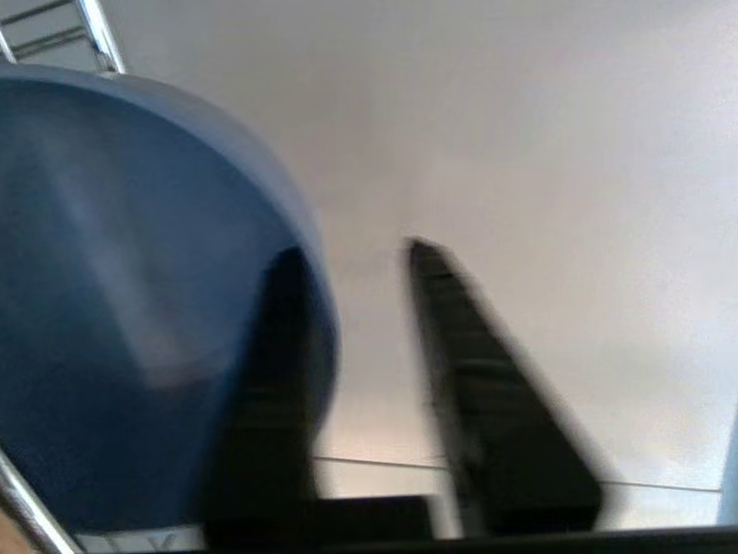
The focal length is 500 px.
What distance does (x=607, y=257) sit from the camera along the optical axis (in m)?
0.25

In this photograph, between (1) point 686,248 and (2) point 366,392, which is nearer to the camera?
(1) point 686,248

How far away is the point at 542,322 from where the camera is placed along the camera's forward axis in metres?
0.27

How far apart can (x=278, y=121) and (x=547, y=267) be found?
5.93 inches

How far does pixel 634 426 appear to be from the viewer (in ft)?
0.98

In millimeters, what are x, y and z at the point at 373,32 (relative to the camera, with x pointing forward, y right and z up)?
(212, 1, 103)

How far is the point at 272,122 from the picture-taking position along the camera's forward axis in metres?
0.24

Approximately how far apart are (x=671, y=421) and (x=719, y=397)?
0.092ft

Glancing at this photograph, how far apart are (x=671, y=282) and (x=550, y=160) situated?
8.6cm

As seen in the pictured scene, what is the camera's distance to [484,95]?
0.22 m

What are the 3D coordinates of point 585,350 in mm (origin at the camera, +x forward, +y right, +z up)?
(279, 115, -40)

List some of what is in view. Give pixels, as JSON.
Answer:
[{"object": "dusty-blue dish", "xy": [60, 293]}]

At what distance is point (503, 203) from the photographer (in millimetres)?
243

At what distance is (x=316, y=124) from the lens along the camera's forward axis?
23.8cm

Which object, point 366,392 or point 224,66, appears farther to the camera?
point 366,392

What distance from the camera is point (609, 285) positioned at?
0.839 ft

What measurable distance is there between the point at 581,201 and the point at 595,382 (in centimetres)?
11.1

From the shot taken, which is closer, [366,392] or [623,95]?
[623,95]
